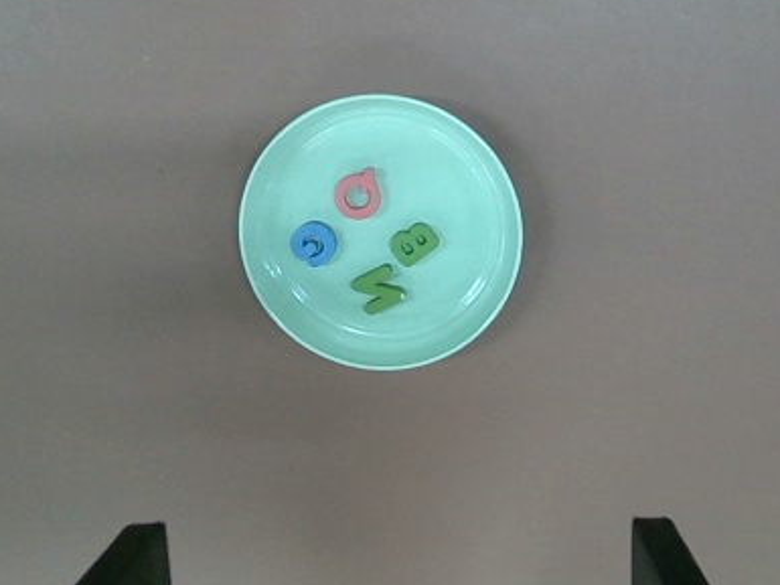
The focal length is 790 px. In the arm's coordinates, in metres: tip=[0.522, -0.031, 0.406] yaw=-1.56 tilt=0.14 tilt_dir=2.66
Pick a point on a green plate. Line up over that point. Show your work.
Green plate: pixel (460, 183)
Where the gripper would land: (470, 194)
Offset right in the image ≈ -0.006 m
Offset up in the image ≈ 0.007 m
Image right, in the arm's axes = (cos(yaw), sin(yaw)) = (cos(-1.56), sin(-1.56)) = (0.011, -1.000)
Image up, in the arm's axes = (-sin(yaw), cos(yaw)) = (1.000, 0.011)
Move = offset right · image right + offset up · image up = -0.006 · (0.011, -1.000) + 0.007 · (1.000, 0.011) = (0.007, 0.006) m
Goal = tip + move = (0.522, -0.031) + (0.007, 0.006) = (0.529, -0.025) m
Length of the move = √(0.007² + 0.006²) = 0.009 m
Lined up before the move (within 0.02 m)? 0.009 < 0.02, so yes
